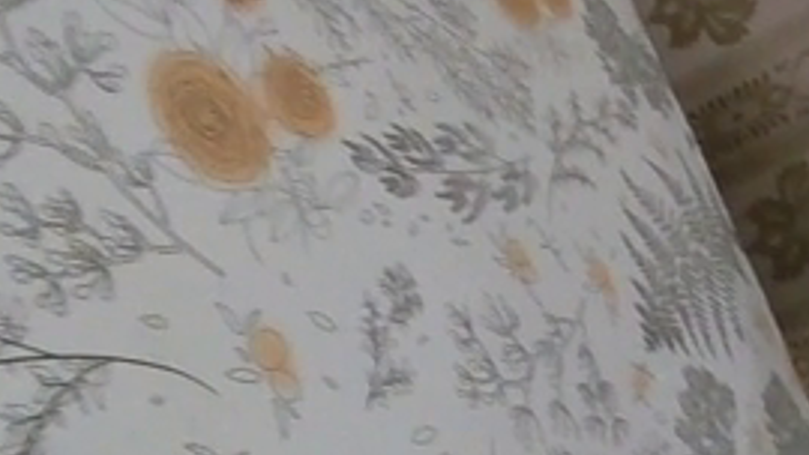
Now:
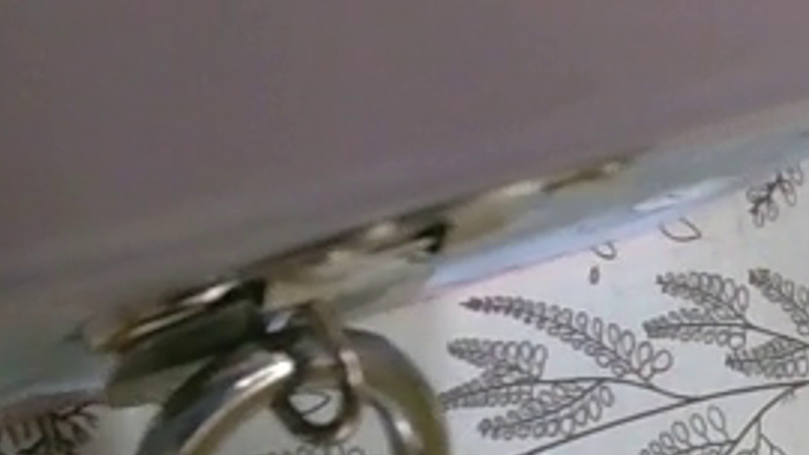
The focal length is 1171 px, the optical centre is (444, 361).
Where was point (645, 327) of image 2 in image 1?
out of view
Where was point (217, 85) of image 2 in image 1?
out of view
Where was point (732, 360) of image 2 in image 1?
out of view
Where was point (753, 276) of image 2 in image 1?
out of view
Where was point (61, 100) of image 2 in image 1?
out of view
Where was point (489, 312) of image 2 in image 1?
out of view
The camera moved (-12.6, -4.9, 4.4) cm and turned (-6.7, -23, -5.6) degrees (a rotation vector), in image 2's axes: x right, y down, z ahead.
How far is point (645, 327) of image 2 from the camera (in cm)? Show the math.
In image 1: out of view, so can't triangulate
Estimated depth ≈ 14.3 cm
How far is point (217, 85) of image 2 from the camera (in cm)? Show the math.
In image 1: out of view, so can't triangulate
Estimated depth ≈ 3.8 cm
